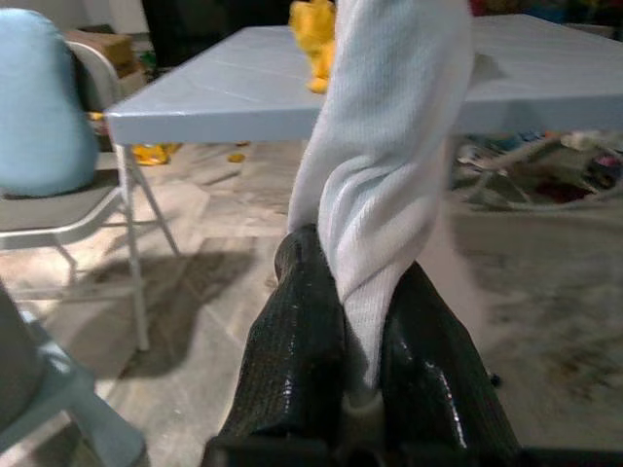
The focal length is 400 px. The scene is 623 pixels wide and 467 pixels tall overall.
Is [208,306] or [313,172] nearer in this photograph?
[313,172]

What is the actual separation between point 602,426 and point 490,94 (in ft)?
2.617

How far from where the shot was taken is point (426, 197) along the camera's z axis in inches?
2.59

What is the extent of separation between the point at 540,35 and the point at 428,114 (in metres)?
0.953

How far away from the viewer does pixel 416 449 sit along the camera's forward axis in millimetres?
64

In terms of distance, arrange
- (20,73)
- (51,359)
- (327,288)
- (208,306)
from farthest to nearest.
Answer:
(208,306), (20,73), (51,359), (327,288)

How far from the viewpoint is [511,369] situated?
96.6 centimetres

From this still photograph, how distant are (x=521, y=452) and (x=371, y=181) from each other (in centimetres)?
5.0

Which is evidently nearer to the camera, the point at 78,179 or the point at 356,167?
the point at 356,167

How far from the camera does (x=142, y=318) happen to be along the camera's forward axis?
1067 millimetres

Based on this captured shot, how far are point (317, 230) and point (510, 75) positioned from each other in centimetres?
60.9

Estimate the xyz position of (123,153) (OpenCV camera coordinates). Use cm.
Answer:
(-48.7, -19.9, 102.5)

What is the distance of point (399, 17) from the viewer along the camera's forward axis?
0.062 meters

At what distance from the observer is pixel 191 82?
0.654m

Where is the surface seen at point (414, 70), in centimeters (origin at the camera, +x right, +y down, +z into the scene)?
(1.7, -2.6, 6.4)

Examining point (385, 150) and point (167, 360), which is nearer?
point (385, 150)

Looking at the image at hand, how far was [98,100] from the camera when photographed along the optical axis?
1034 mm

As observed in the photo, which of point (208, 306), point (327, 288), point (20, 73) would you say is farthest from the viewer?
point (208, 306)

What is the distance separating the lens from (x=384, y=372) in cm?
6.1

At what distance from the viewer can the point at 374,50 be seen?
6.5 cm

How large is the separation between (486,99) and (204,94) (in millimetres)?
387

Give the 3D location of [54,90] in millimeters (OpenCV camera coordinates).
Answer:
(-629, -340, 968)
